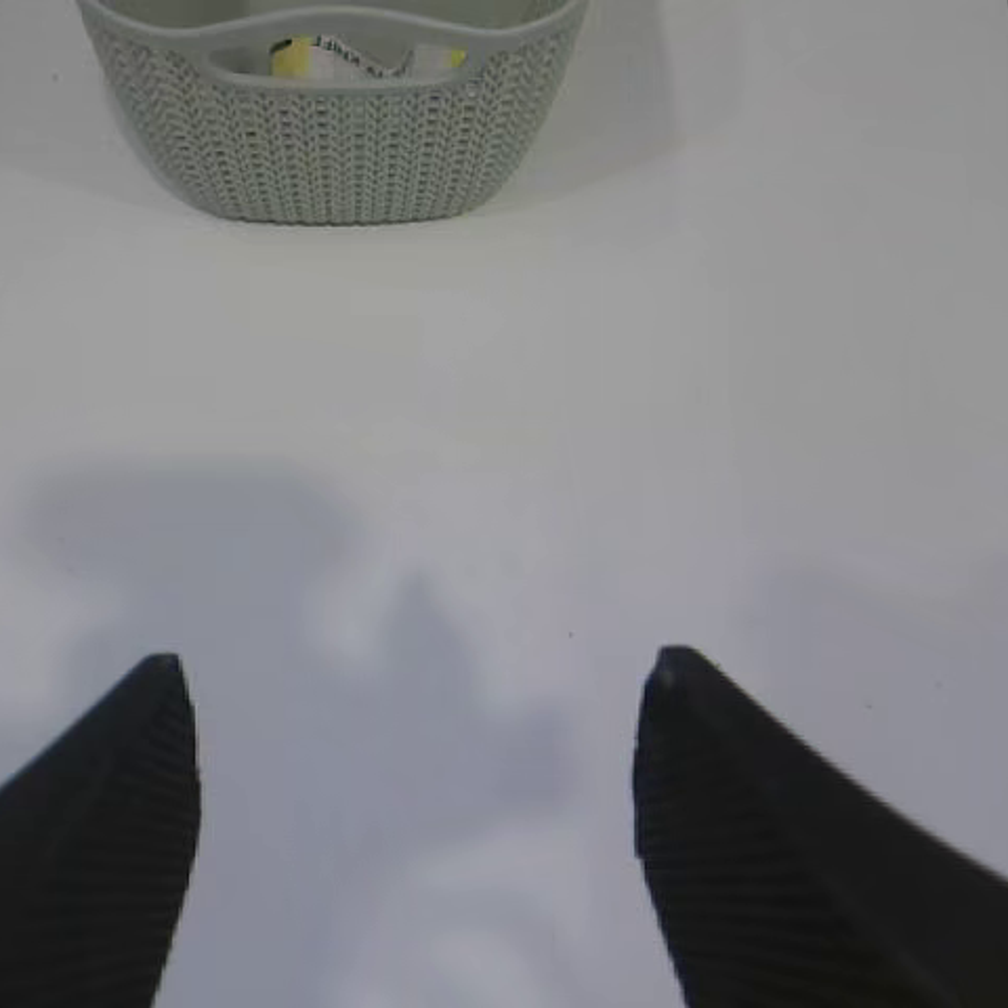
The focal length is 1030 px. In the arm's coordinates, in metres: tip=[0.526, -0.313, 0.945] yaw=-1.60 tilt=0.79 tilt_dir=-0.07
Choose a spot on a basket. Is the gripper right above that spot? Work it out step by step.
Basket: pixel (253, 145)
Going straight down, the gripper lands at: (381, 783)
Gap right in the picture ≈ -0.038 m
Gap up in the picture ≈ 0.181 m
Picture right, in the arm's axes = (cos(yaw), sin(yaw)) = (cos(-1.60), sin(-1.60)) = (-0.029, -1.000)
Picture up, in the arm's axes = (-sin(yaw), cos(yaw)) = (1.000, -0.029)
Move = gap right × picture right + gap up × picture up = -0.038 × (-0.029, -1.000) + 0.181 × (1.000, -0.029) = (0.182, 0.033) m
Target = tip + move = (0.526, -0.313) + (0.182, 0.033) = (0.708, -0.280) m
Length of the move = √(0.182² + 0.033²) = 0.185 m
Lined up (within 0.02 m)? 0.185 ≥ 0.02, so no
